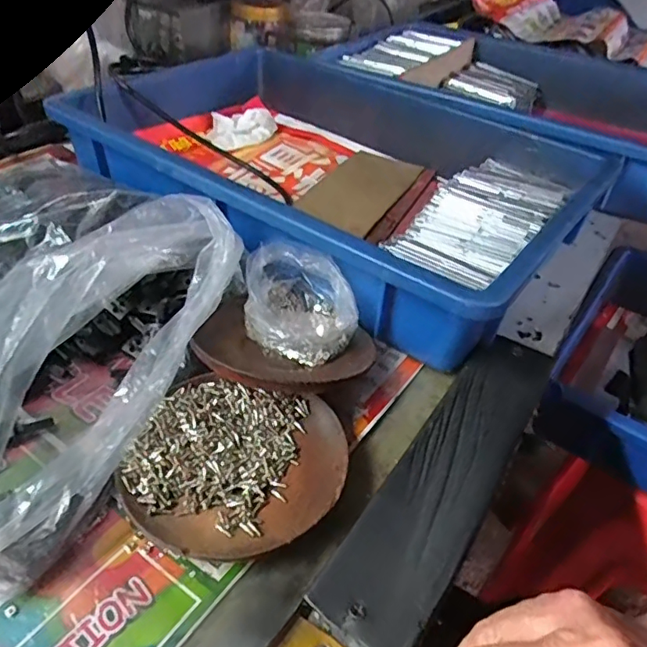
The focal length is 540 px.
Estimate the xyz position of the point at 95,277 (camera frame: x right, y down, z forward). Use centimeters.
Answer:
(-13.9, -2.8, 33.2)

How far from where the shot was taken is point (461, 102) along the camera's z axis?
1.827ft

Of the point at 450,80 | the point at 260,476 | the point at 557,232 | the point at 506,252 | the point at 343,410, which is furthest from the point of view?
the point at 450,80

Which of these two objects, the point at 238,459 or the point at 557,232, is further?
the point at 557,232

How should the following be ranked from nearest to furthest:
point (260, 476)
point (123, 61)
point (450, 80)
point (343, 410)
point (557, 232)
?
point (260, 476) < point (343, 410) < point (557, 232) < point (123, 61) < point (450, 80)

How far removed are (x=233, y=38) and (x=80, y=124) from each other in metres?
0.347

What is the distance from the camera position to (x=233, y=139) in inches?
23.10

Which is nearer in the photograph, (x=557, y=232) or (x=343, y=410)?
(x=343, y=410)

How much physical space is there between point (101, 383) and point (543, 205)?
372mm

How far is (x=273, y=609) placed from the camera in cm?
23.9

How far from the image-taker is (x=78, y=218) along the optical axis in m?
0.406

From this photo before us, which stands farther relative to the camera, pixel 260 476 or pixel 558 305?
pixel 558 305

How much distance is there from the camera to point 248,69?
64.5 centimetres

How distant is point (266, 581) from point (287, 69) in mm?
579

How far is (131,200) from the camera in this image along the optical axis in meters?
0.412

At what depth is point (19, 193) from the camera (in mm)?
415

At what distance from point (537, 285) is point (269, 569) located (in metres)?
0.325

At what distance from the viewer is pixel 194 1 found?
2.249ft

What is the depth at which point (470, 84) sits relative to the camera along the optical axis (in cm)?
72.9

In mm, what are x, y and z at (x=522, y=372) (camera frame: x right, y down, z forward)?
(131, 32, 358)

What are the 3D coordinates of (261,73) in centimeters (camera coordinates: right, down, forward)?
(-7.5, -30.3, 65.9)

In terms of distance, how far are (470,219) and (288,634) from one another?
0.331 m

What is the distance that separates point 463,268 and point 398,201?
13.8 cm
